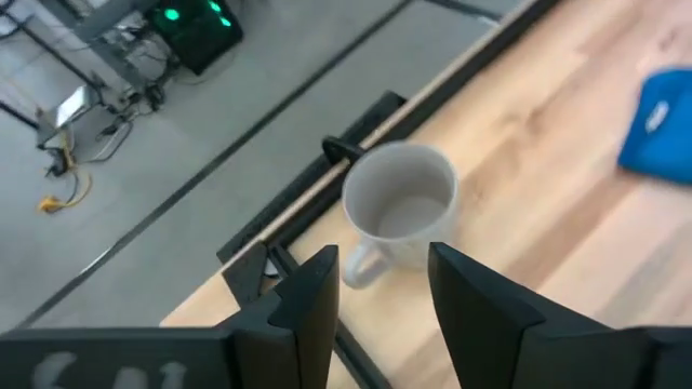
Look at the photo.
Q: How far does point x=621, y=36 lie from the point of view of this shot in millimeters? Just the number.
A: 429
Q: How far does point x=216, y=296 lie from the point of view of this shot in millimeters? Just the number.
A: 423
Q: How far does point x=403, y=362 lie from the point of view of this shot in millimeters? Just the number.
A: 326
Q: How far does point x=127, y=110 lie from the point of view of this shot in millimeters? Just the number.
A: 2602
